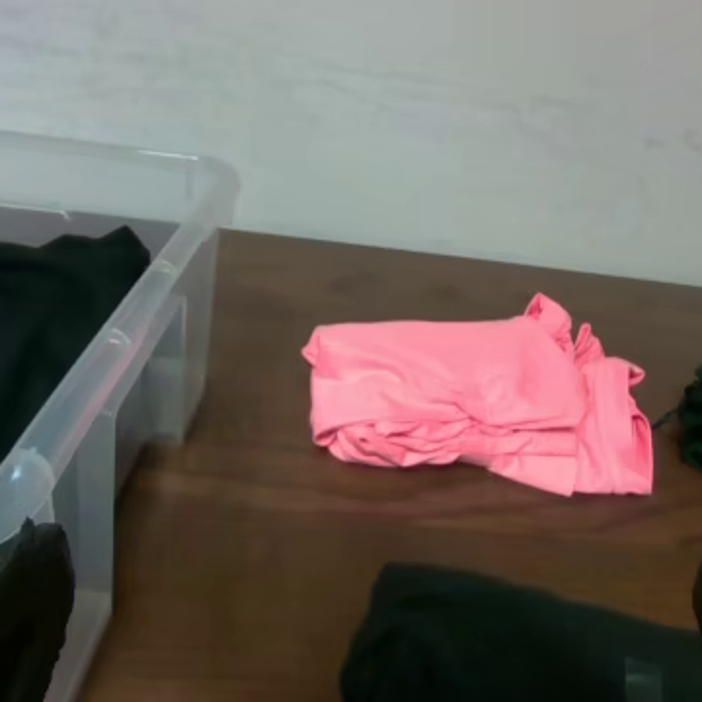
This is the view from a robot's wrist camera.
In this image, how far are the gripper's fingertips from the dark cloth near (468, 636)?

176 mm

